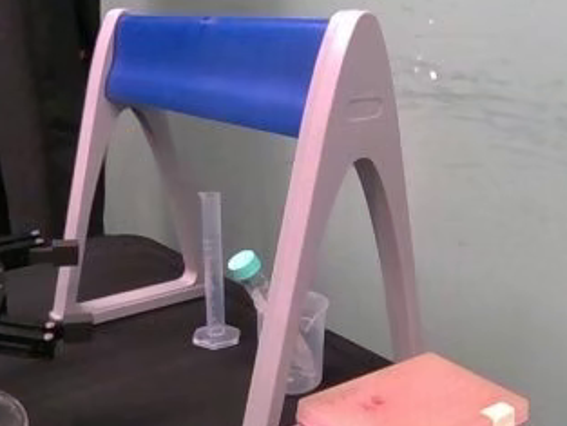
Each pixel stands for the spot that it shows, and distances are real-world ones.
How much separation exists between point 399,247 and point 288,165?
2.064ft

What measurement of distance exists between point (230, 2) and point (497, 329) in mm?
639

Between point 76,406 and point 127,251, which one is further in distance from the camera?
point 127,251

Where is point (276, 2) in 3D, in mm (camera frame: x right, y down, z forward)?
(-12, -295, 1043)

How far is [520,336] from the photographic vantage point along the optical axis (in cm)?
80.2

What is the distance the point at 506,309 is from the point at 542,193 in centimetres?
14.1

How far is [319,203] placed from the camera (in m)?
0.408

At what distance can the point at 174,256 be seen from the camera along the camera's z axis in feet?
2.688

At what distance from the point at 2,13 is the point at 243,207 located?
475 millimetres

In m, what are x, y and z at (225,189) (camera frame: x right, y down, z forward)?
(-0.100, -0.039, 1.233)

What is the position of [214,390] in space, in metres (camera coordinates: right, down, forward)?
(-0.053, 0.136, 0.536)

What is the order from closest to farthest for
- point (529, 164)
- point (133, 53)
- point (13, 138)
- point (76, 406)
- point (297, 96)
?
point (297, 96) < point (76, 406) < point (133, 53) < point (529, 164) < point (13, 138)

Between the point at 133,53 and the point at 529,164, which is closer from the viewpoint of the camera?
the point at 133,53

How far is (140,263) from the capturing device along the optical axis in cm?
79.5

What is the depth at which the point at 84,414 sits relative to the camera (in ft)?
1.652

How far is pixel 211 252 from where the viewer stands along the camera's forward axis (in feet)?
1.959

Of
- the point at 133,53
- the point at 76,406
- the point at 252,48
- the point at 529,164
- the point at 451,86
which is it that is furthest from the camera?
the point at 451,86

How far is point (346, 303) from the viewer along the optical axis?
1.032 m

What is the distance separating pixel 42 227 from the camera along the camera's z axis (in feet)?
3.202

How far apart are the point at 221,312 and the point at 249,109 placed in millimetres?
220

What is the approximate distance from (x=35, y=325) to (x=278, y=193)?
723 mm

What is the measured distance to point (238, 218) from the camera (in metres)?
1.218

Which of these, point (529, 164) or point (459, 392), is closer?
point (459, 392)
